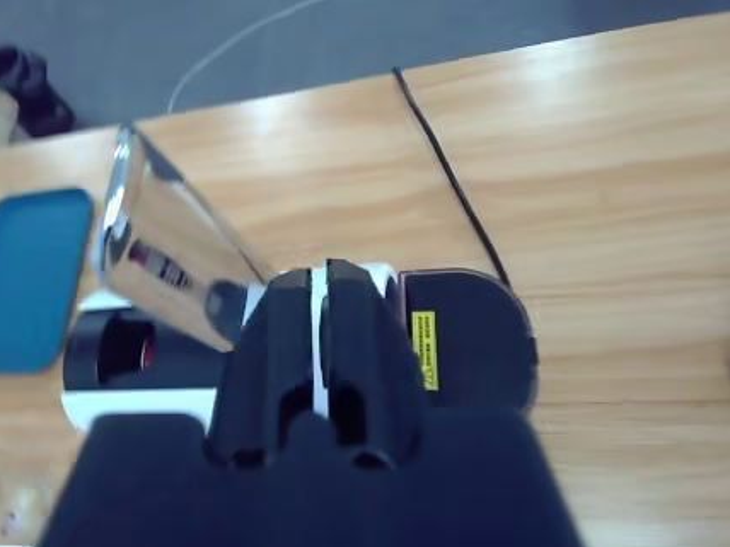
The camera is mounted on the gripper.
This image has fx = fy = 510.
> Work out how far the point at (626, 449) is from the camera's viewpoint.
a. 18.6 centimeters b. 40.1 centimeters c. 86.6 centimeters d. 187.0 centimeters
b.
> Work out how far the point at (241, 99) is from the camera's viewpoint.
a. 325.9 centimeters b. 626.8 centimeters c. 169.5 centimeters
c.
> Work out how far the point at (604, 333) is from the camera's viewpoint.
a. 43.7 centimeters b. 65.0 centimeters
a.
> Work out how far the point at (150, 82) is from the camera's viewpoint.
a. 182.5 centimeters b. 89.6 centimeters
a.
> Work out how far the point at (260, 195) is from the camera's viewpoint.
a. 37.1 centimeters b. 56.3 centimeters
b.
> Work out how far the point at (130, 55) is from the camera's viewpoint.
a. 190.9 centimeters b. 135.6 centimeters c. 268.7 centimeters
a.
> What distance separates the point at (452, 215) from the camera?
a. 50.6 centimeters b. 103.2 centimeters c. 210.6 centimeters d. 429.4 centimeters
a.
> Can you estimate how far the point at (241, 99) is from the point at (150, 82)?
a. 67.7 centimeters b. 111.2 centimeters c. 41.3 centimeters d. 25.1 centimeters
c.
